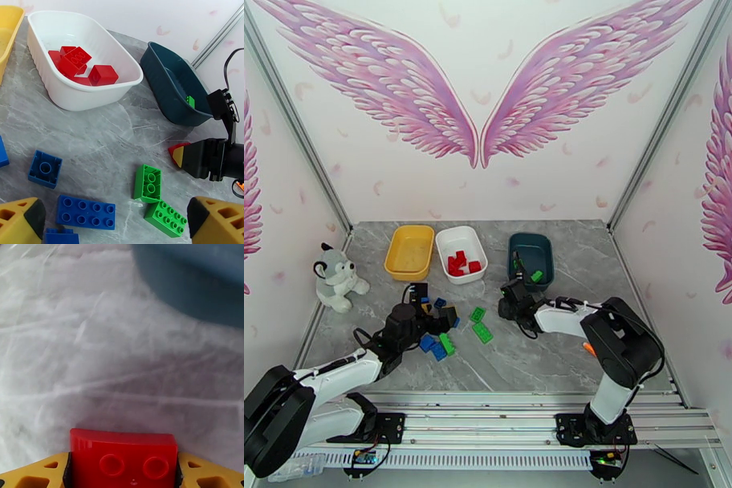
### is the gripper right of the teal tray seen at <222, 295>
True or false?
false

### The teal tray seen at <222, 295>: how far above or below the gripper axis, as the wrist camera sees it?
Looks like 72 mm up.

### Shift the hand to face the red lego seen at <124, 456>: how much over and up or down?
It needs 1 mm left and 13 mm up.

